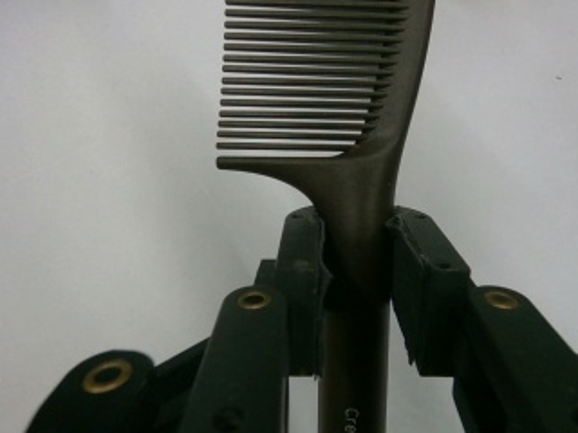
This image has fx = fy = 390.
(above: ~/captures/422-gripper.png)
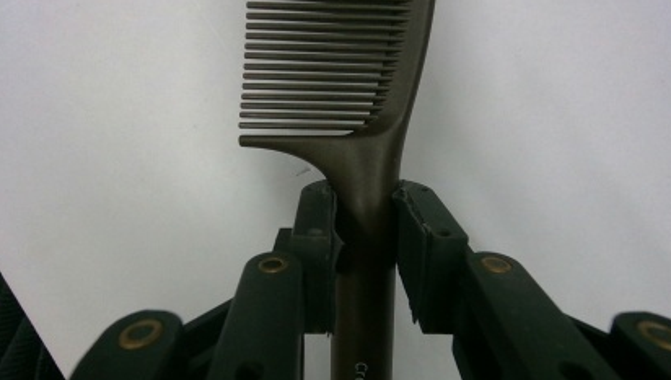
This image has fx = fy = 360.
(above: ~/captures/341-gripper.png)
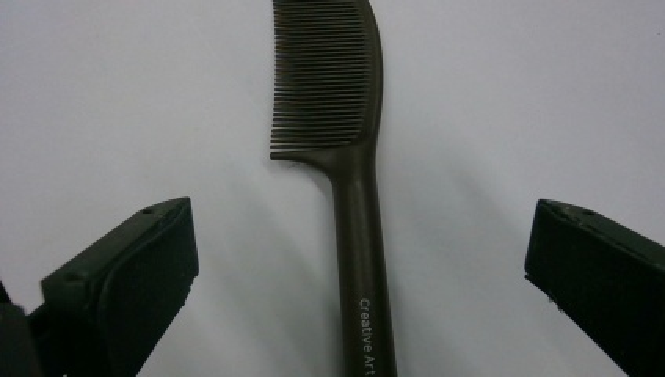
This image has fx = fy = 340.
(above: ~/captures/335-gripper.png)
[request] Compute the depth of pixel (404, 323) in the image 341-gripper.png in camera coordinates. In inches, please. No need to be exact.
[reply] 5 in
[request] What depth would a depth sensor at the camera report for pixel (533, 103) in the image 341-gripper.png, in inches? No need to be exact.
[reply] 6 in
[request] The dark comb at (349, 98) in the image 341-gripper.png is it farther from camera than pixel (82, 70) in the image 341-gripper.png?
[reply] No
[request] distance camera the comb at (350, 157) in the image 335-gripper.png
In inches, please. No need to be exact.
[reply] 6 in
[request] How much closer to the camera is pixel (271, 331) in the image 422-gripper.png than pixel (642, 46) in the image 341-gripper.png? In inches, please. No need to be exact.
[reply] 3 in
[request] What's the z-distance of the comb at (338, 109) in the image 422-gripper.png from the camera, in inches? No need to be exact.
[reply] 4 in
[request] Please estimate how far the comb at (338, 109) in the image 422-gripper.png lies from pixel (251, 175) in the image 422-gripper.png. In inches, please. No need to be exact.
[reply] 4 in
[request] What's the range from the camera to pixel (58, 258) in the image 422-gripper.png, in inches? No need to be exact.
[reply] 7 in
